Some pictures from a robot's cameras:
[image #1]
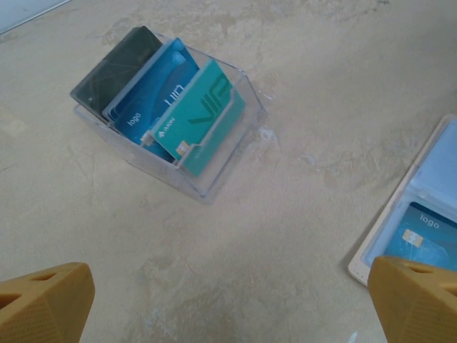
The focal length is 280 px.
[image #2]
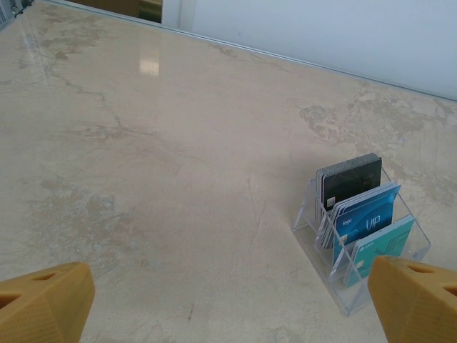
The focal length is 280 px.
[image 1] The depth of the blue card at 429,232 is 18.5 cm.
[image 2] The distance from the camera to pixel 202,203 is 30.0 cm.
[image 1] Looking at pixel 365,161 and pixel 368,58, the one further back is pixel 368,58.
